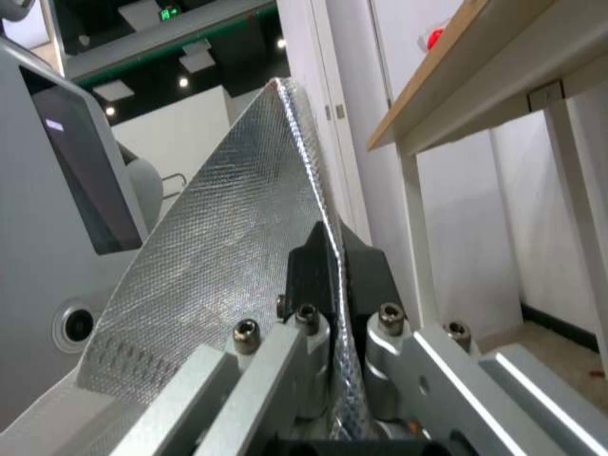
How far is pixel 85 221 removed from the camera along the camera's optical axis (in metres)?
0.273

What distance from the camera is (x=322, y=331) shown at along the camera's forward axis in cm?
9.3

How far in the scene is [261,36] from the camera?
4.269m

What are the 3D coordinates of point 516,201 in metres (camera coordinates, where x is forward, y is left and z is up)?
(1.259, -0.871, 0.090)

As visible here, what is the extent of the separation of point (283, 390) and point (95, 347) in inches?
4.83

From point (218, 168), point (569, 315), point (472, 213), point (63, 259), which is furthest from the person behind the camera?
point (472, 213)

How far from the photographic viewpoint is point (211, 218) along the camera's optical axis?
0.154 meters

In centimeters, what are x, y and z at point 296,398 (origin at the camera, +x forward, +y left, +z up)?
(8.3, 0.3, -3.4)

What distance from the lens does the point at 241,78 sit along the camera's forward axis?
4.950 meters

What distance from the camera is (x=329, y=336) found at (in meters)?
0.093

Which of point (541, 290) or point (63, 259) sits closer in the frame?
point (63, 259)

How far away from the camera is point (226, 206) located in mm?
154

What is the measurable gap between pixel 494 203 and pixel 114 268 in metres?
1.441

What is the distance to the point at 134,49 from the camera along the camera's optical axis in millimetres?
3523

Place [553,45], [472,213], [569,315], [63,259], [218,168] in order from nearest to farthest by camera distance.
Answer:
[218,168], [63,259], [553,45], [569,315], [472,213]

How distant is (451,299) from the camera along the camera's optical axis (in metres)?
1.326

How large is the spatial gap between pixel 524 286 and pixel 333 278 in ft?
5.037

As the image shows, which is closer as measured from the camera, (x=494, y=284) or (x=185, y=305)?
(x=185, y=305)

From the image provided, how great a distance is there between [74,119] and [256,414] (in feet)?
1.125

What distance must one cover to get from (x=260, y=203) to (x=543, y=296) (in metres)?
1.455

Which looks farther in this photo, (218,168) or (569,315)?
(569,315)

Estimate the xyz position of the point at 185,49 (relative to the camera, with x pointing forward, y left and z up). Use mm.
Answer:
(4026, 1589, 1787)

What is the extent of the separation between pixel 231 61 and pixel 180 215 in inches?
197.36
